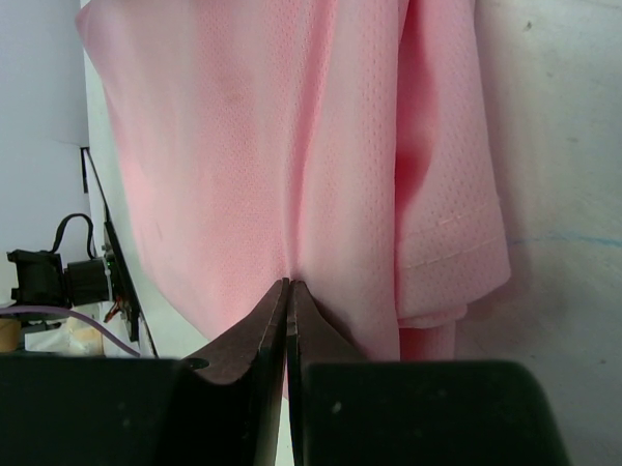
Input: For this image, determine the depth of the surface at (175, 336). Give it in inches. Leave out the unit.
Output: 14
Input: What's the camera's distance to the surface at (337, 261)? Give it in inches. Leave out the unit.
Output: 5
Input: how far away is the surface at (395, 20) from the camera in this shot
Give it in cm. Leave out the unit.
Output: 9
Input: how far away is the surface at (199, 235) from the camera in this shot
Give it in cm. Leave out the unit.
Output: 21
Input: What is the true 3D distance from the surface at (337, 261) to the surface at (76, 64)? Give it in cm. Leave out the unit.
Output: 74
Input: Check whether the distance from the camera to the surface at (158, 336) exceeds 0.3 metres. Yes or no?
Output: yes
